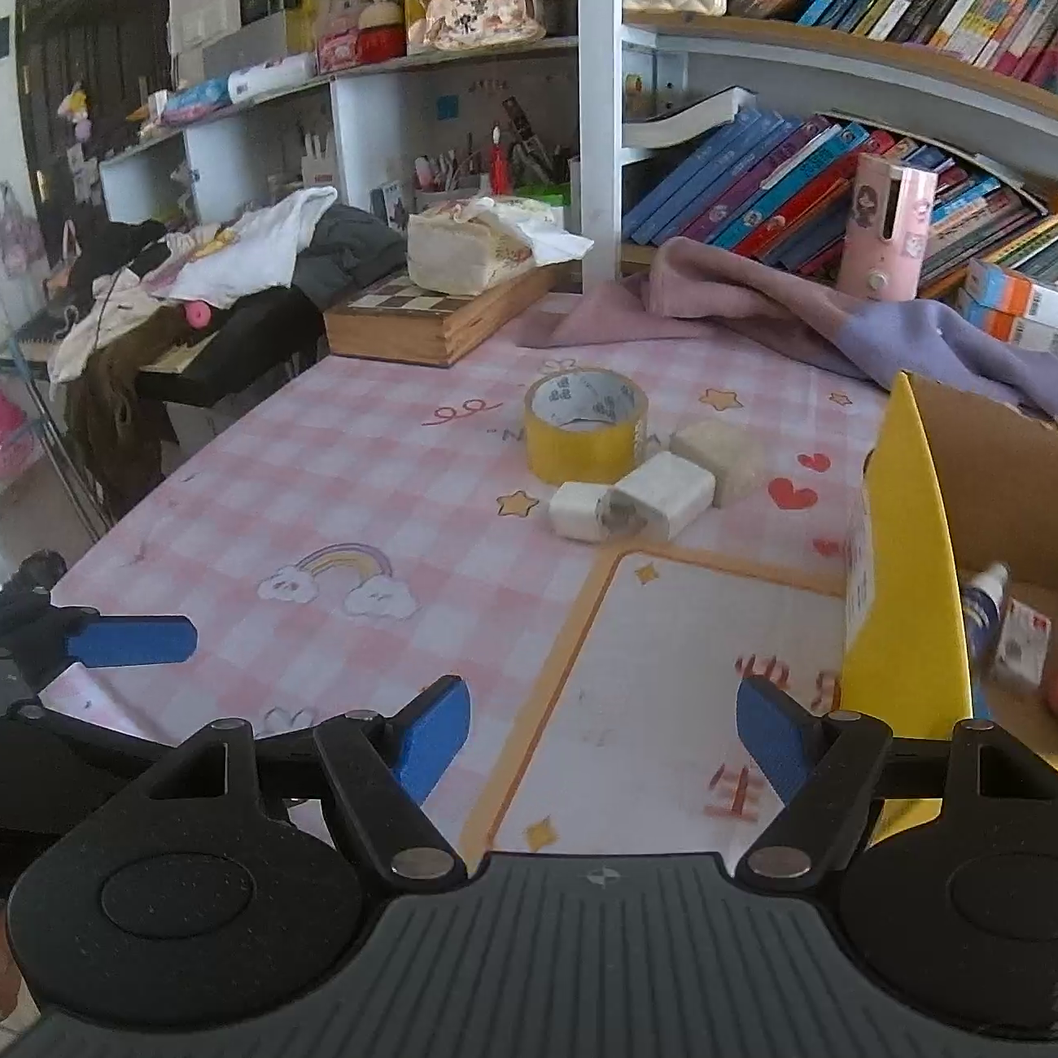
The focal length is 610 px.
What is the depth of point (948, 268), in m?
0.550
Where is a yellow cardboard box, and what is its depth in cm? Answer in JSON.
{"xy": [970, 483], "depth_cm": 29.9}
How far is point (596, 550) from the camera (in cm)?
35.1
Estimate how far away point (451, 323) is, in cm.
50.0
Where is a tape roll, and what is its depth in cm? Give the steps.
Location: (563, 453)
Endpoints: (525, 427), (646, 425)
Size in pixels = √((646 - 525)² + (427 - 425)²) = 121 px
Physical size ≈ 7.7 cm
Depth = focal length · physical size / size in pixels = 610 · 7.7 / 121 = 38.8 cm
